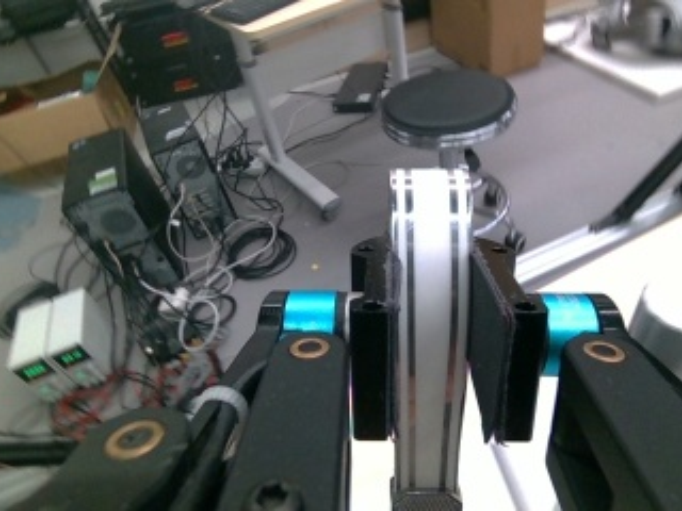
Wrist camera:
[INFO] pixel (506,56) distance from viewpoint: 1.982 m
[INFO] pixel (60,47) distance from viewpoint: 2.413 m
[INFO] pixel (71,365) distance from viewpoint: 1.200 m
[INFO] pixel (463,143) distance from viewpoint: 0.996 m
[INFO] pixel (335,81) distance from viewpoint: 2.361 m
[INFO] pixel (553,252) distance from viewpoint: 1.242 m
